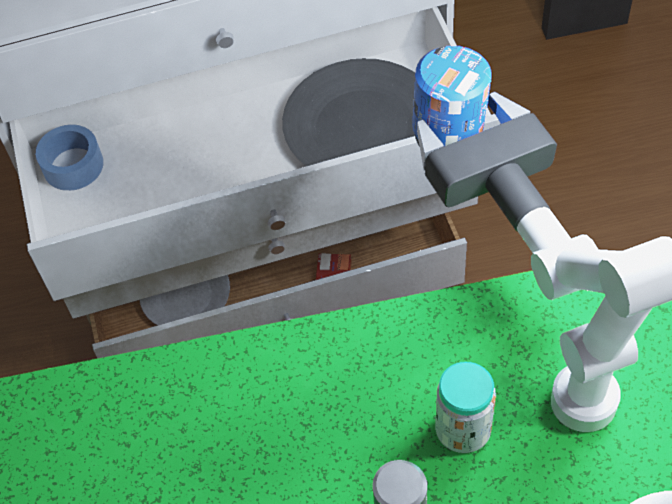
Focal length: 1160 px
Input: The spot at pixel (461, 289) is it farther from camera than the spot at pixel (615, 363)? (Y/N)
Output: Y.
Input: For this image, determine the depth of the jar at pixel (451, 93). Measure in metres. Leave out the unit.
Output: 1.33
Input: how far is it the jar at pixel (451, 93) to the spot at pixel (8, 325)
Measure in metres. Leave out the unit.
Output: 1.37
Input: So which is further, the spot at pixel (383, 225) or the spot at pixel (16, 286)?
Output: spot at pixel (16, 286)
